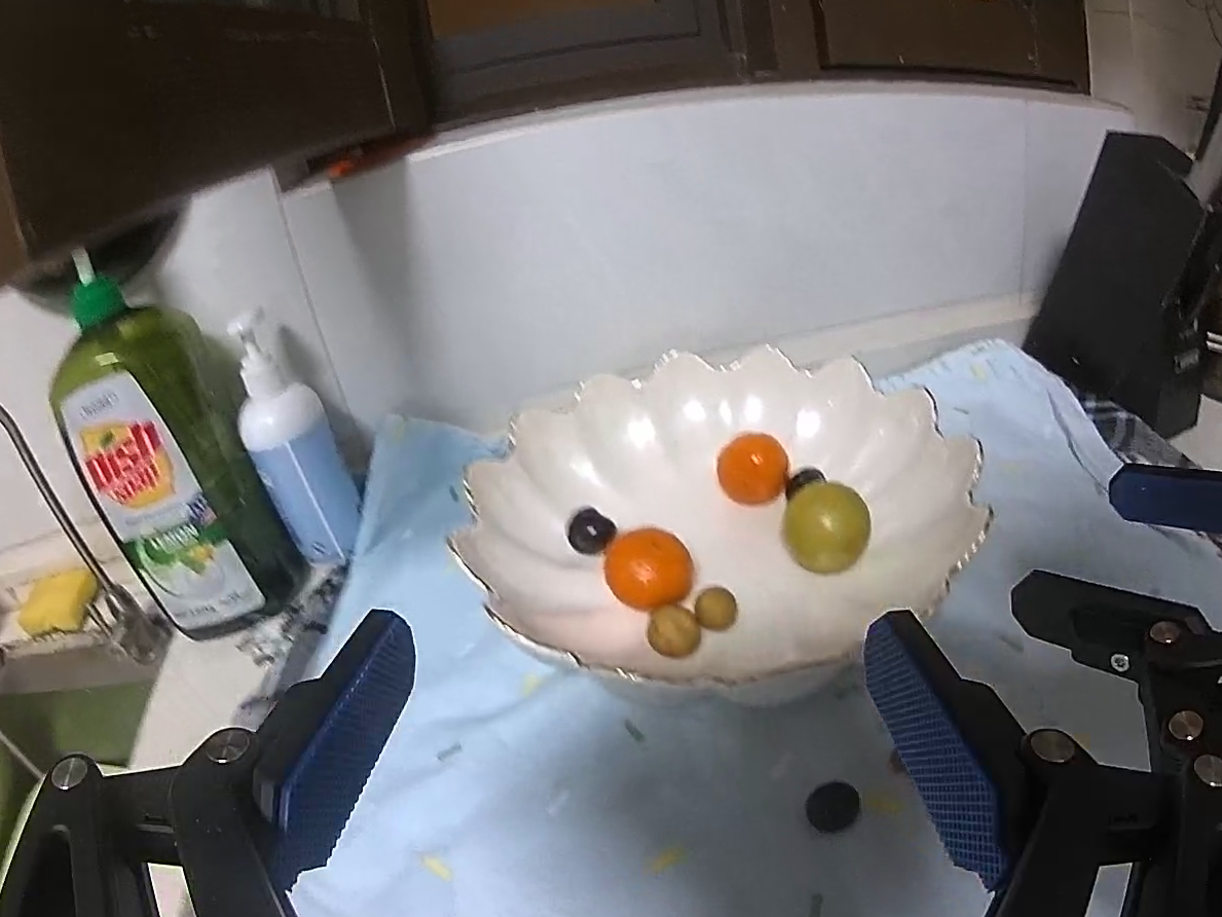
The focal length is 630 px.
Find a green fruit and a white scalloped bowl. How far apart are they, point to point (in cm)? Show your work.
Green fruit: pixel (827, 525), depth ≈ 31.3 cm
White scalloped bowl: pixel (894, 405), depth ≈ 37.7 cm
Difference across the image ≈ 9.3 cm
Depth difference = 37.7 - 31.3 = 6.4 cm
Total distance = sqrt(difference across the image^2 + depth difference^2) = sqrt(9.3^2 + 6.4^2) = 11.3 cm
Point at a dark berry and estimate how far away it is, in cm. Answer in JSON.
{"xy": [832, 806], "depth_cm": 21.7}
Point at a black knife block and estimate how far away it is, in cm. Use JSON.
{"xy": [1146, 302], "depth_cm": 34.9}
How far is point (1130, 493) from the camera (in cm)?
15.5
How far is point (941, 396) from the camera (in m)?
0.459
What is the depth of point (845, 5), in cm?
41.2
